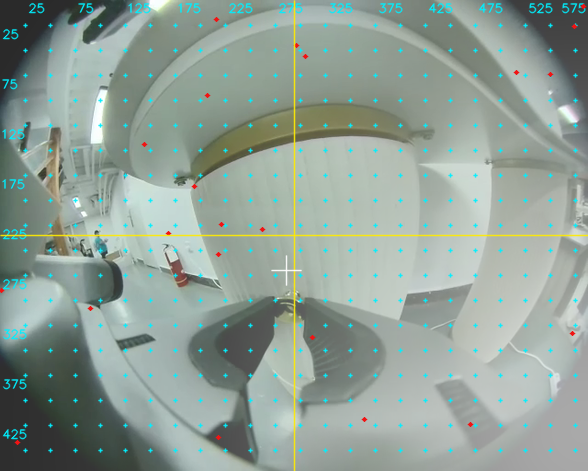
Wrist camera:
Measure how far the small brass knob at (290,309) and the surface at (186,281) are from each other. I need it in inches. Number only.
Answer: 65.4
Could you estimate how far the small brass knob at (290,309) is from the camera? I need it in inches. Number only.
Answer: 3.8
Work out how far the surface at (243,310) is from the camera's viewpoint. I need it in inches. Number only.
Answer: 3.0
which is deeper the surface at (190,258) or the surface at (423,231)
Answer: surface at (190,258)
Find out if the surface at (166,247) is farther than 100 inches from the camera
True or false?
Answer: False.
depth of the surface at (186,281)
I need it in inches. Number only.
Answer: 47.7
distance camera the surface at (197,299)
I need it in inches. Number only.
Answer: 39.8
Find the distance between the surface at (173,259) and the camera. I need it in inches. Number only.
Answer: 43.2
